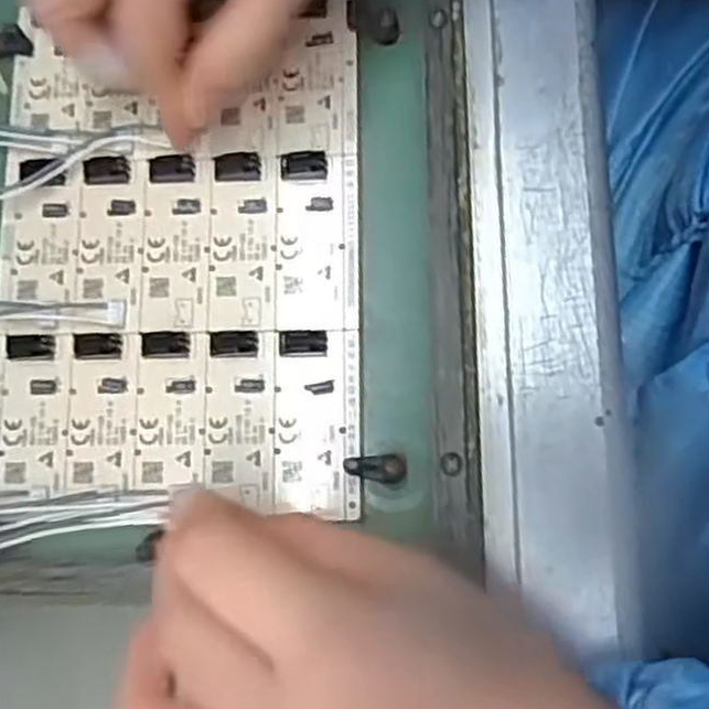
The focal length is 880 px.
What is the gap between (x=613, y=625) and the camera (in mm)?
276

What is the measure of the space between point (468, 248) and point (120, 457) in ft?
0.464

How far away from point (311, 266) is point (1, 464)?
128 mm

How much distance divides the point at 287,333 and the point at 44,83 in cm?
13.5

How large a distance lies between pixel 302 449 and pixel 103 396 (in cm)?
7.2

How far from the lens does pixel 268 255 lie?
314 mm

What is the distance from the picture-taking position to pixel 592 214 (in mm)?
303

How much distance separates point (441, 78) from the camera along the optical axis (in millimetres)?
314

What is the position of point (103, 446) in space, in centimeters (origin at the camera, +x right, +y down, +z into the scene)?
(-8.7, 3.1, 30.4)

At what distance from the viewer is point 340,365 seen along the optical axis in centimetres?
30.7

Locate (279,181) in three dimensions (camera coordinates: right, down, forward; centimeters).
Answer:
(-2.7, -6.3, 31.8)

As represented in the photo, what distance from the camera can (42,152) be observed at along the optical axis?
0.320 m

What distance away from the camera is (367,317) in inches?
12.19

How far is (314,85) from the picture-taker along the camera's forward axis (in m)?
0.324

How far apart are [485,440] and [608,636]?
7.1 cm

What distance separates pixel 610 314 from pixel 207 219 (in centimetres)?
14.5

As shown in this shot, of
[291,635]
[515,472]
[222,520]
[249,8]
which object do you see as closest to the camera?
[291,635]

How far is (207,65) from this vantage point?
274 mm

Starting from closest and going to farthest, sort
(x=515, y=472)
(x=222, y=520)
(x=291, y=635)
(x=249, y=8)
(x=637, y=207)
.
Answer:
(x=291, y=635), (x=222, y=520), (x=249, y=8), (x=515, y=472), (x=637, y=207)

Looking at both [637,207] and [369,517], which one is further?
[637,207]

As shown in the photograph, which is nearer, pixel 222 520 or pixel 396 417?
pixel 222 520

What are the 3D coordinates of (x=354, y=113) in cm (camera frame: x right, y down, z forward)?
(0.0, -8.9, 32.3)

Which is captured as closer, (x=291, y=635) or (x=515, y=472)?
(x=291, y=635)
